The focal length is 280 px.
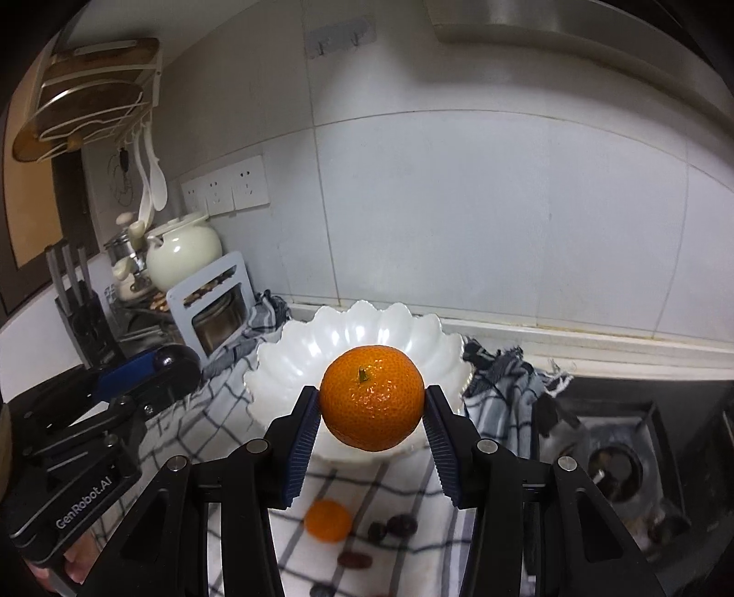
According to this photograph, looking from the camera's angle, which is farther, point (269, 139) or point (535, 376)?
point (269, 139)

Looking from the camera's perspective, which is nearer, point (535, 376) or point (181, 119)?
point (535, 376)

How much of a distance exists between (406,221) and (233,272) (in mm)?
332

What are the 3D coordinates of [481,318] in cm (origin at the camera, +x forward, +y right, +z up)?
(42.7, 17.6, -0.5)

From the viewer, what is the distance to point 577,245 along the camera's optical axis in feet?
1.021

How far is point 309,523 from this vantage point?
0.670 ft

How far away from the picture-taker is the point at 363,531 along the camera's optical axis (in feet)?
0.704

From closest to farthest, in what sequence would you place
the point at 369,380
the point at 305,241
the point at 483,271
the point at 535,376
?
the point at 369,380 → the point at 535,376 → the point at 483,271 → the point at 305,241

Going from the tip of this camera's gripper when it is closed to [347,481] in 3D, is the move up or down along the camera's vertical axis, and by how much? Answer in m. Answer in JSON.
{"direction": "down", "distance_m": 0.142}

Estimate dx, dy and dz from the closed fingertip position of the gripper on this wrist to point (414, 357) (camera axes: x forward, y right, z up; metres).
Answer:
(0.287, 0.063, -0.025)

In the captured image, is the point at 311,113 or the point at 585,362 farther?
the point at 585,362

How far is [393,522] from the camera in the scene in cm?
20.9

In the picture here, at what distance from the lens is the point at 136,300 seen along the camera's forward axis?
450 mm

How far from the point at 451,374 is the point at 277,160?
0.422m

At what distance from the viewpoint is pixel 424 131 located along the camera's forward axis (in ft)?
1.017

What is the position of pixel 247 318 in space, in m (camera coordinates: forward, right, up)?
(0.545, -0.255, -0.006)

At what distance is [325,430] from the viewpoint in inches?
12.80

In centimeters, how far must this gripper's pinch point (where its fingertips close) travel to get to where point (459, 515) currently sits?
18.6

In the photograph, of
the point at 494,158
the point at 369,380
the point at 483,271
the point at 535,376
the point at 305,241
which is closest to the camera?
the point at 369,380

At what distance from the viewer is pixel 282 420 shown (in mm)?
91

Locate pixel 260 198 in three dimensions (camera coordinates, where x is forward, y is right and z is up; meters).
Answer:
(0.441, -0.196, 0.208)

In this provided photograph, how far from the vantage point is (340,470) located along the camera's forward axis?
0.282m

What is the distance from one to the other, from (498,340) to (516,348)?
0.122ft

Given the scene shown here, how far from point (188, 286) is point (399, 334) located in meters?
0.347

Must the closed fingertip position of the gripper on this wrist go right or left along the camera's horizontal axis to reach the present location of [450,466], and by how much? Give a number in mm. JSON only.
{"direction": "right", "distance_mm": 23}

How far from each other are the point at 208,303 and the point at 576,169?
1.949ft

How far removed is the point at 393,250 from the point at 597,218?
0.313m
